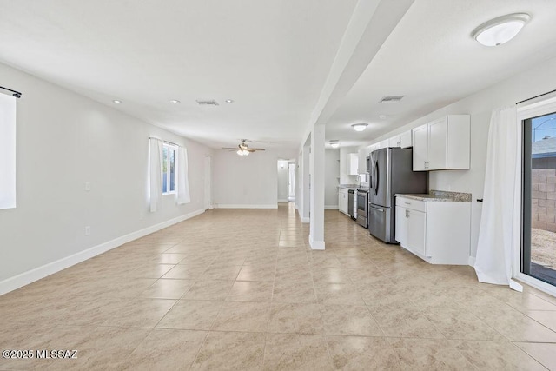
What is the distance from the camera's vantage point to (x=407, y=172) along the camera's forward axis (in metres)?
4.97

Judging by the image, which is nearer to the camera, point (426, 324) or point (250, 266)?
point (426, 324)

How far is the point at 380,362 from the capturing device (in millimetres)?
1744

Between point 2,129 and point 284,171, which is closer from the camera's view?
point 2,129

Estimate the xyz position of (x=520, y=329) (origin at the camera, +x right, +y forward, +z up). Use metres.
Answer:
(2.02, 2.14, -1.20)

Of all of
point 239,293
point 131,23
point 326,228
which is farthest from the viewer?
point 326,228

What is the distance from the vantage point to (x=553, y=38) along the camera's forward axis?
224 centimetres

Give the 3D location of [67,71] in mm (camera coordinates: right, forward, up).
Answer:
(-2438, 2984, 1317)

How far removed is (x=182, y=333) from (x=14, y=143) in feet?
9.46

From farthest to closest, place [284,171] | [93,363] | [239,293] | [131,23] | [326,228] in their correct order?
[284,171] → [326,228] → [239,293] → [131,23] → [93,363]

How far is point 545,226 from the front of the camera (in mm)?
2992

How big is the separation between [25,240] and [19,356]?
1771 millimetres

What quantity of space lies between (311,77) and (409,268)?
292 centimetres

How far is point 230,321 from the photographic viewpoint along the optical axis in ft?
7.36

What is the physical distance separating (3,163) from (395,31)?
4.16 m

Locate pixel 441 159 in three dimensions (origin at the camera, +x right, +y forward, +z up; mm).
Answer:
(2545, 4008, 405)

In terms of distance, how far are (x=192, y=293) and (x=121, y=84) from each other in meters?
2.80

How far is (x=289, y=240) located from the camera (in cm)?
525

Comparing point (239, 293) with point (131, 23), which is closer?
point (131, 23)

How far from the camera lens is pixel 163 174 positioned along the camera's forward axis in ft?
22.1

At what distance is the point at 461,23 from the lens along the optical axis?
6.64 feet

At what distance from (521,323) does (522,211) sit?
1.60 meters

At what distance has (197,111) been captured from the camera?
4.70 metres
